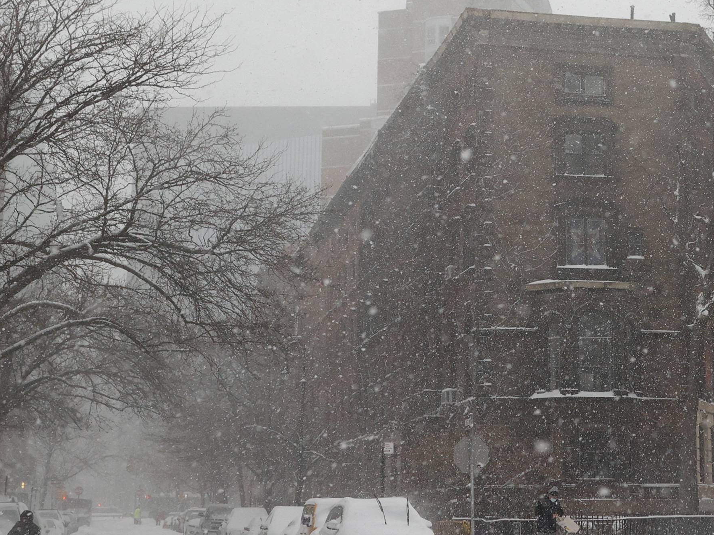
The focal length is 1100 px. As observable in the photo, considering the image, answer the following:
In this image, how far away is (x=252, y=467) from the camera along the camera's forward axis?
203ft

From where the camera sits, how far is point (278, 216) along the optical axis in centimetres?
1918

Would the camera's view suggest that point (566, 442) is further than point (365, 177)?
No

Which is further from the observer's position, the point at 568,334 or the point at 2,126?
the point at 568,334

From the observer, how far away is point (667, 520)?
96.2 ft

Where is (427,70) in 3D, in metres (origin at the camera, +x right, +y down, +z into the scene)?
(2.71, -7.56, 42.03)

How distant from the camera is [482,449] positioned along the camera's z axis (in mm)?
23276

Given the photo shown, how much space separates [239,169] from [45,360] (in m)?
12.6

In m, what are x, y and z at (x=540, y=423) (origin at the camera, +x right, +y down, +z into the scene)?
(5.82, 4.97, 34.61)

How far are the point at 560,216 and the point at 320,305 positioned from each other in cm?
3423

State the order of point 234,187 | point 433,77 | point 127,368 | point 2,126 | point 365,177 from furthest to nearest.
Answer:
point 365,177 → point 433,77 → point 127,368 → point 234,187 → point 2,126

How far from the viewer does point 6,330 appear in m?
27.3

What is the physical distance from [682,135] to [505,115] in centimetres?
624

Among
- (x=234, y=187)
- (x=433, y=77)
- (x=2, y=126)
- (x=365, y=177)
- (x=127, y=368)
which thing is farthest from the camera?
(x=365, y=177)

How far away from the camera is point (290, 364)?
23.6 m

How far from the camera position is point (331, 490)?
59.1 m

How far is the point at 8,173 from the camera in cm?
2593

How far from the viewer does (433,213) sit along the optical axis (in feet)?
136

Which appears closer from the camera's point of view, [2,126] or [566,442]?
[2,126]

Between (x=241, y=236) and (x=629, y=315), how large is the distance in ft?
64.8

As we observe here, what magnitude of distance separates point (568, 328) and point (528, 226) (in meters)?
3.76

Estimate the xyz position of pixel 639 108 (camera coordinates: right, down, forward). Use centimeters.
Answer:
(983, -555, 3773)

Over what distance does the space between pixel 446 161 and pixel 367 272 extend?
551 inches
